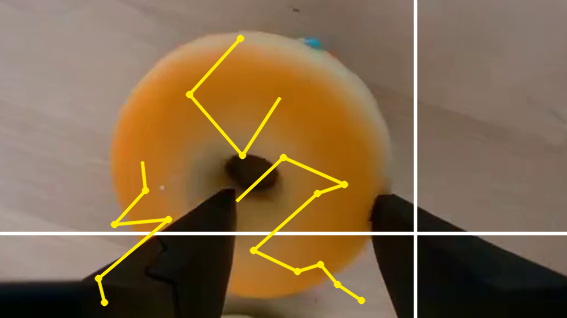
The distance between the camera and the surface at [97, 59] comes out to 12.1 cm.
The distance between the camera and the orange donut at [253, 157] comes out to 10.5 cm.
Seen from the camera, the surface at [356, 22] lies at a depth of 11.0 cm.
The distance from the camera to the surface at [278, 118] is 9.3 cm.
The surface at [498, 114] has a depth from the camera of 11.8 cm.
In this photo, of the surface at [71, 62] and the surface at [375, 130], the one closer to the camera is the surface at [375, 130].
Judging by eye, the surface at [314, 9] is 10.9 cm from the camera.
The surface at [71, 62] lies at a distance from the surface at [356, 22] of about 9.6 cm.
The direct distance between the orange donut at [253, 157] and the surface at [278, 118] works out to 1.7 cm.
